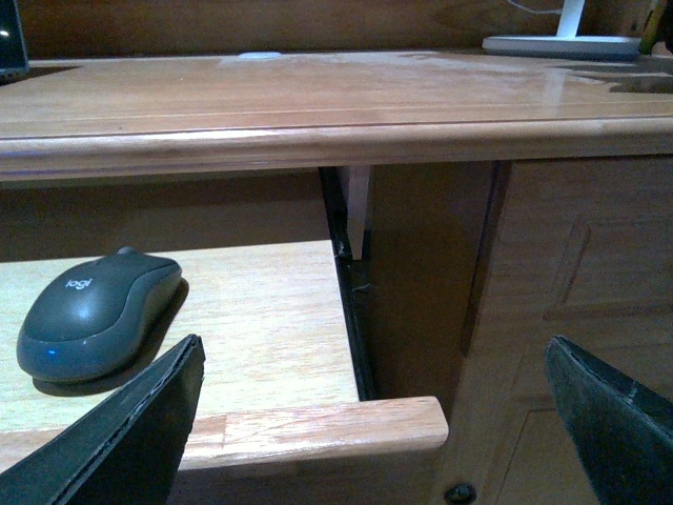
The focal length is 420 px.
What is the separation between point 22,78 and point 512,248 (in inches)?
20.94

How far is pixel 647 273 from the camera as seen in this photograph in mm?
354

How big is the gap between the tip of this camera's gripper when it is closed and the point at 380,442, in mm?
55

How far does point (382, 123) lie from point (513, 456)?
0.43 m

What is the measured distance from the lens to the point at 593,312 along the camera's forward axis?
37.4 centimetres

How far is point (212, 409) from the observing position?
0.17 metres

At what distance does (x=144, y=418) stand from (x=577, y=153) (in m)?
0.30

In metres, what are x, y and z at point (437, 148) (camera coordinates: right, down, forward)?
(0.065, -0.070, 0.268)

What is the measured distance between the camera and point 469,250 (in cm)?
36.3

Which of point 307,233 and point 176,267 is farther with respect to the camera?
point 307,233

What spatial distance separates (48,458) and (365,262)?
0.869ft

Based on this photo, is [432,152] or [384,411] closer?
[384,411]

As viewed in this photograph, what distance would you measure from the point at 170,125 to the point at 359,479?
233 mm

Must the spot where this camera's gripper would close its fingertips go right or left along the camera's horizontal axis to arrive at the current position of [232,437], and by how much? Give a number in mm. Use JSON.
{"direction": "left", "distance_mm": 42}

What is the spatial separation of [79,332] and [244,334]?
0.237 feet

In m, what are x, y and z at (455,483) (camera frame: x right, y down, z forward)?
(0.149, 0.283, 0.521)

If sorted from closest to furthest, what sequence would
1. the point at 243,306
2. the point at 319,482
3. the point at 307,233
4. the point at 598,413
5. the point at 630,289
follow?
the point at 598,413 < the point at 319,482 < the point at 243,306 < the point at 307,233 < the point at 630,289

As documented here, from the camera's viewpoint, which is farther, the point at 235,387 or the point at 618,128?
the point at 618,128

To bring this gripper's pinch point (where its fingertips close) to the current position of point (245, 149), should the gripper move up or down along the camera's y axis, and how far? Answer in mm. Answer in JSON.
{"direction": "up", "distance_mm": 89}

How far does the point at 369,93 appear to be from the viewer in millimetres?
349

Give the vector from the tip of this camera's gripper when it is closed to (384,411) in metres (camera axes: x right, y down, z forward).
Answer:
(0.009, 0.032, 0.047)

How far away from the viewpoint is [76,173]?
256 mm

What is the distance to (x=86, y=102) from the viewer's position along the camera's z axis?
33.4 cm

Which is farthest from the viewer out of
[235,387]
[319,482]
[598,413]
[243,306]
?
[243,306]

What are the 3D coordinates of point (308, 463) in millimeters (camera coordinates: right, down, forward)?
(-9, 68, 137)

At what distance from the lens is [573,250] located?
0.34 meters

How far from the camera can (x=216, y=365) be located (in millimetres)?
191
